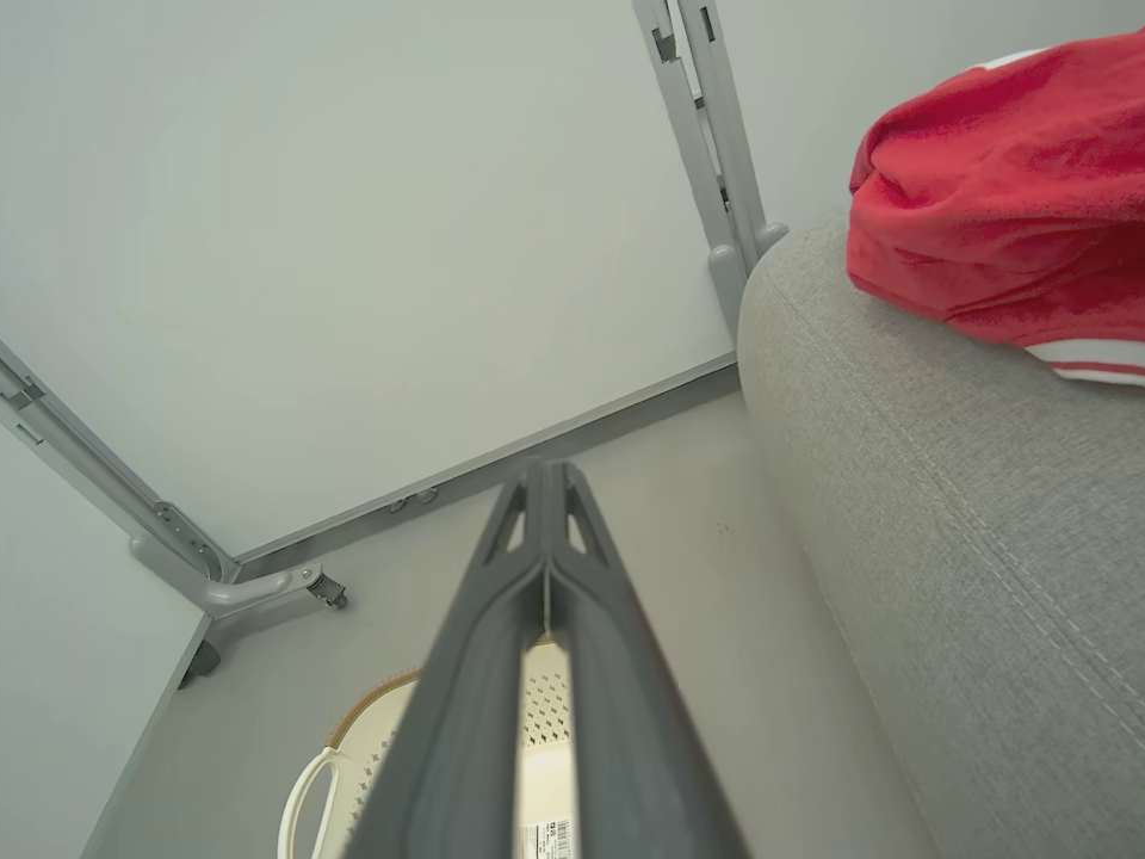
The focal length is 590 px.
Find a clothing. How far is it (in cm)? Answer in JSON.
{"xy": [1064, 178], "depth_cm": 18.9}
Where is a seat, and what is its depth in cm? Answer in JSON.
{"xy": [1016, 536], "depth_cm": 21.9}
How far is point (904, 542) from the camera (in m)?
0.270
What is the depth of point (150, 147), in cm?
69.2
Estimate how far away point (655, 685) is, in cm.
6.2
